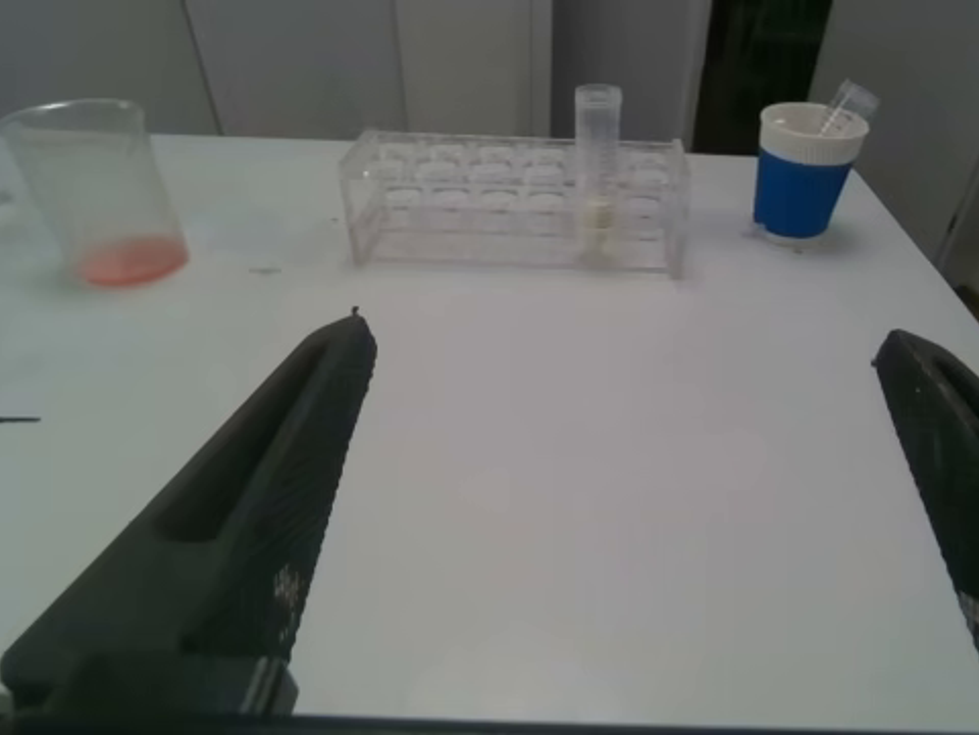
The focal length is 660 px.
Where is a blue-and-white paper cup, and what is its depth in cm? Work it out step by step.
Position in the image: (804, 164)
Opposite edges: (806, 237), (816, 105)
Size in pixels = sqrt((816 - 806)^2 + (237 - 105)^2) = 132 px
Physical size: about 10.1 cm
Depth = focal length * physical size / size in pixels = 660 * 10.1 / 132 = 50.5 cm
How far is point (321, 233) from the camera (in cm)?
51.7
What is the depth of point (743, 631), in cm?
27.0
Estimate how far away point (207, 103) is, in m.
1.364
